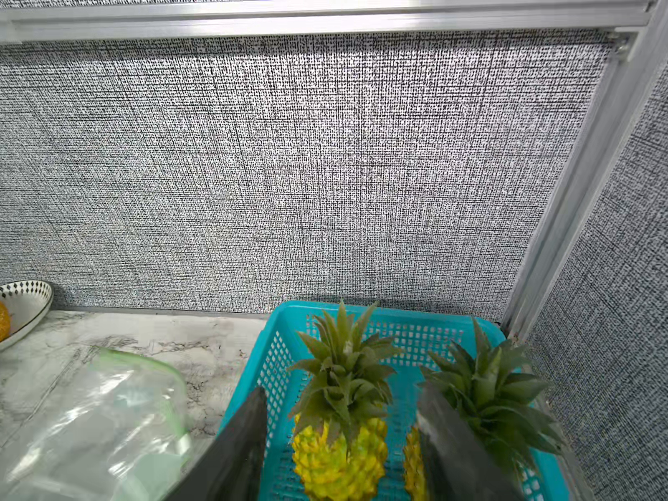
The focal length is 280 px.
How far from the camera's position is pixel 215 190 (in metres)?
0.49

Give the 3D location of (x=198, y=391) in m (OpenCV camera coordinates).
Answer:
(-0.225, 0.219, 0.482)

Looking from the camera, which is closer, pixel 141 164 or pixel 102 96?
pixel 102 96

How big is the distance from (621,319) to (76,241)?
0.93 metres

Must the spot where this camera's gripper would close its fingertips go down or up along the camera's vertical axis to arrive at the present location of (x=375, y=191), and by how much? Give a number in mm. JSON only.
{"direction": "up", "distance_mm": 138}

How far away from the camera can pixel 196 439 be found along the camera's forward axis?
426 millimetres

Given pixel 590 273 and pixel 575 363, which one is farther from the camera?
pixel 575 363

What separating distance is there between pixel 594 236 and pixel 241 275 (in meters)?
0.60

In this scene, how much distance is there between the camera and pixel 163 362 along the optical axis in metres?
0.53

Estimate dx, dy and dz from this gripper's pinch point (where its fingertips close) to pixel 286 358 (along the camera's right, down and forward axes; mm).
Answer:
(-82, 116, 370)

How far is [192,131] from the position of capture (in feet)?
1.44

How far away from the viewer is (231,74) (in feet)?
1.27

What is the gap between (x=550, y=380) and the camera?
46.7cm

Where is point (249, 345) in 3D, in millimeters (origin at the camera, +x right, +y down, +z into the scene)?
(-161, 168, 547)

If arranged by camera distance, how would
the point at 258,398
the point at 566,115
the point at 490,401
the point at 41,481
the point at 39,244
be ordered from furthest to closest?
the point at 39,244
the point at 41,481
the point at 566,115
the point at 490,401
the point at 258,398

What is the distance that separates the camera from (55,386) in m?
0.51

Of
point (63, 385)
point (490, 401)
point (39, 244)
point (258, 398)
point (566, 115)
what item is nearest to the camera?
point (258, 398)

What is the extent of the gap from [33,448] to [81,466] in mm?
90

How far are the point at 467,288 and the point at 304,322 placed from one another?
31.8 cm

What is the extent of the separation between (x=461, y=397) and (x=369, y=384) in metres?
0.08

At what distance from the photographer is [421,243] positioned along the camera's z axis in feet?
1.62

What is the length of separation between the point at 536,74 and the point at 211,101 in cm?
44.3

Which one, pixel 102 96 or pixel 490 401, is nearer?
pixel 490 401

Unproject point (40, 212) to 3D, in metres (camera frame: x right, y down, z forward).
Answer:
(-0.568, -0.069, 0.563)

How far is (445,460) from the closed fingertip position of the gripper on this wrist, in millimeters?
33

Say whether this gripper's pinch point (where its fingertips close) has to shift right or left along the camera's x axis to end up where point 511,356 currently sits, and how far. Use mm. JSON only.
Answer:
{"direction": "right", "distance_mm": 142}

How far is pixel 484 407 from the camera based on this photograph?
228 millimetres
